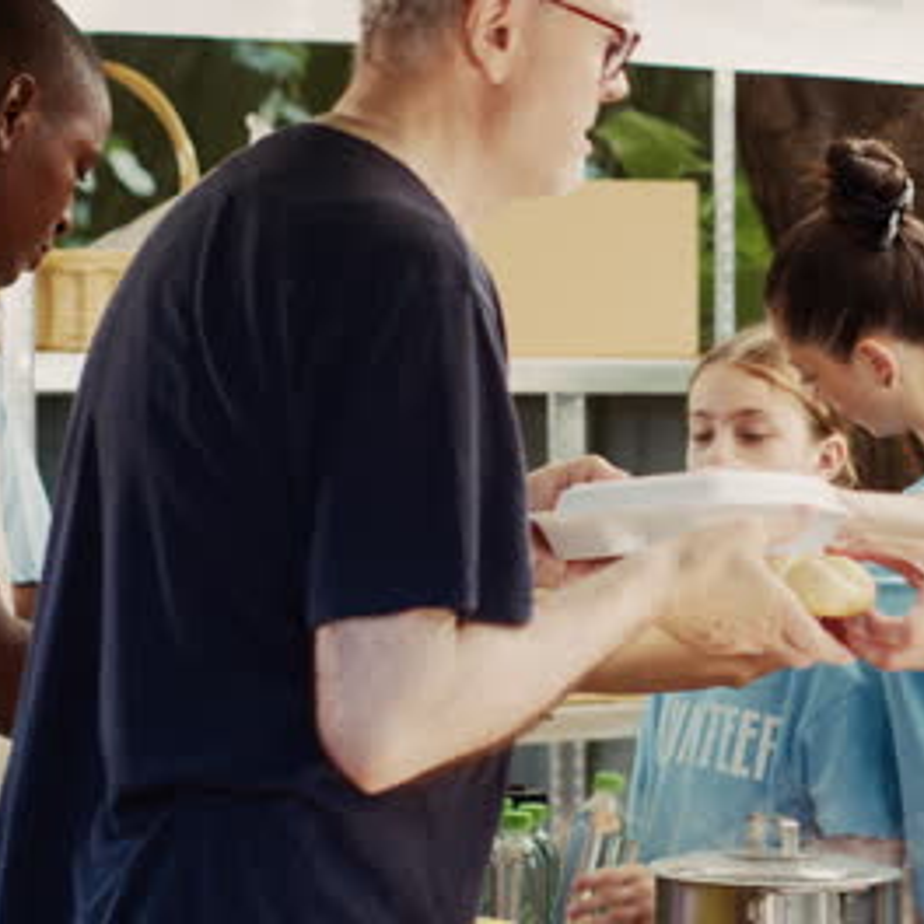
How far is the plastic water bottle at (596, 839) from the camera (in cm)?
339.8
